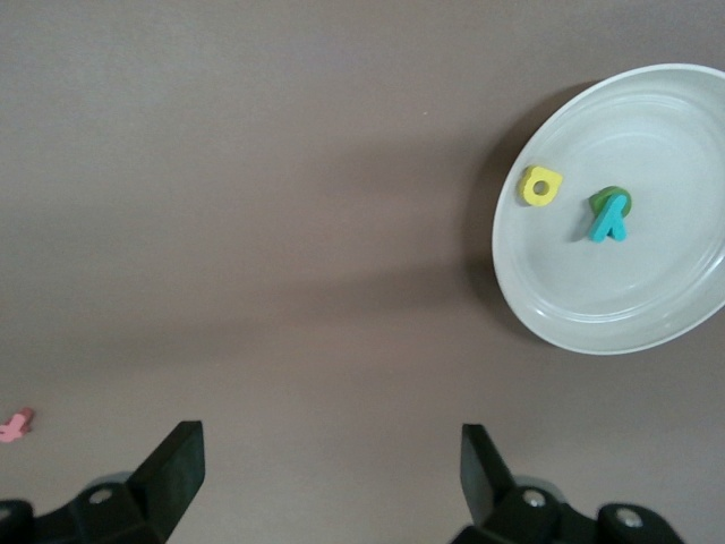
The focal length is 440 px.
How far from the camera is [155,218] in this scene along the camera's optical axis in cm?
30.0

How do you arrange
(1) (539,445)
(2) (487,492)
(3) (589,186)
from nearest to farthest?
1. (2) (487,492)
2. (3) (589,186)
3. (1) (539,445)

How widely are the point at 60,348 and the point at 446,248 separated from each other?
302mm

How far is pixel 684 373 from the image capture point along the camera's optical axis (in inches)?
14.39

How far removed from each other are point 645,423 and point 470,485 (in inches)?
13.19

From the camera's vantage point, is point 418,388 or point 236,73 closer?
point 236,73

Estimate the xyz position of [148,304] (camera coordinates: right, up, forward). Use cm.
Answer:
(-16.0, -2.3, 32.3)

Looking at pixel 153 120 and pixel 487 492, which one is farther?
pixel 153 120

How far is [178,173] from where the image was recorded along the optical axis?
290mm

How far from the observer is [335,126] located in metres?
0.284

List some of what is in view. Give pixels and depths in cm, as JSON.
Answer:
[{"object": "beige plate", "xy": [634, 295], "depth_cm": 33.3}]

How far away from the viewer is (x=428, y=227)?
1.020 ft

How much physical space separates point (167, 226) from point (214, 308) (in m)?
0.069

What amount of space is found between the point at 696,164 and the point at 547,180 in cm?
10.6

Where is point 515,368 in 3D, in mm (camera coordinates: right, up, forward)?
(123, -78, 357)

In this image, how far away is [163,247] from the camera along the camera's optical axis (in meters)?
0.308

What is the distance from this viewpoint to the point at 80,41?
260 mm

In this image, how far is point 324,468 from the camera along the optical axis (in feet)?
1.267
